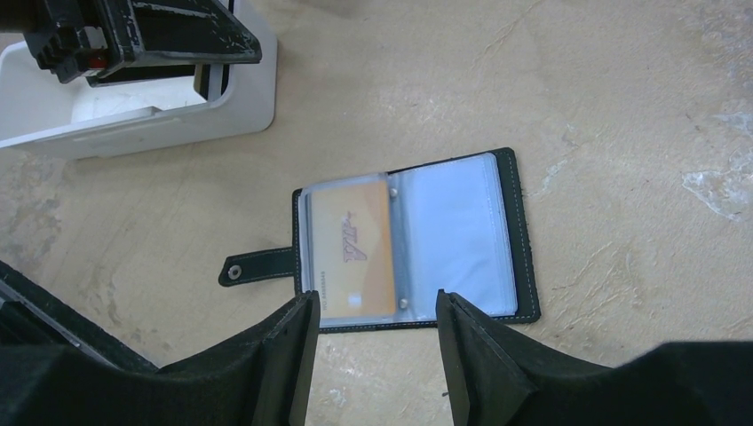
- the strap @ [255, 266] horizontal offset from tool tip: left by 4 inches
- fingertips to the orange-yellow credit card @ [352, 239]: 4 inches
